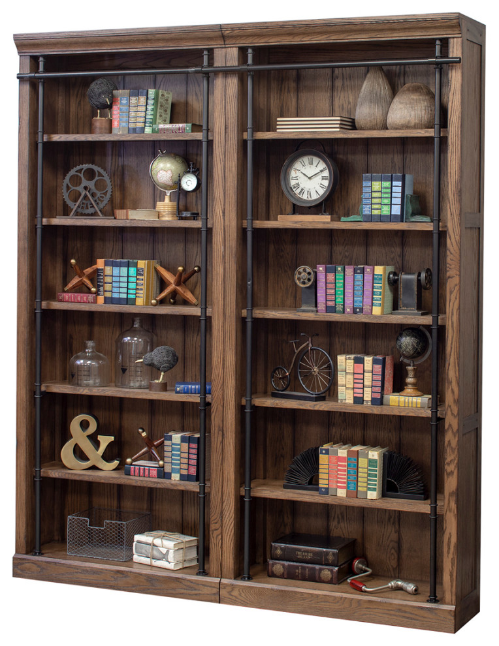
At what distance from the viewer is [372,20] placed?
4.57 m

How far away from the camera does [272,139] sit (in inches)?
200

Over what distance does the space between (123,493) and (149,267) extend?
125 cm

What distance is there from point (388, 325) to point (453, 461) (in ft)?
2.56

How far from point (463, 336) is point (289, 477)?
3.64 feet

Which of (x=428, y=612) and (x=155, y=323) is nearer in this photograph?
(x=428, y=612)

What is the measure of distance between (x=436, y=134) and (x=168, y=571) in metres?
2.45

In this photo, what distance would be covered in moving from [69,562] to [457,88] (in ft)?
9.75

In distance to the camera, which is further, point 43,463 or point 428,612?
point 43,463

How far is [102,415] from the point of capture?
555cm

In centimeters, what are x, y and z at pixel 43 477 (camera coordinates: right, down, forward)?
(-108, 81, 539)

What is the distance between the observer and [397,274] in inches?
189

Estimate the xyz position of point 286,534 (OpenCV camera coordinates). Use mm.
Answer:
(187, 1075, 5203)

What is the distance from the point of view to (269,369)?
5191mm

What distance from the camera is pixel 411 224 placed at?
4.62 metres

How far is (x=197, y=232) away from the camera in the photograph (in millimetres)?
5285

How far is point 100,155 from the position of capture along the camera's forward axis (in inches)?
215

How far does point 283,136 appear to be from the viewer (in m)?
4.80

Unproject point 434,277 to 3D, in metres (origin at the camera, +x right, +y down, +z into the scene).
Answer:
(0.82, -0.20, 4.53)

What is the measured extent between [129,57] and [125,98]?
288 mm
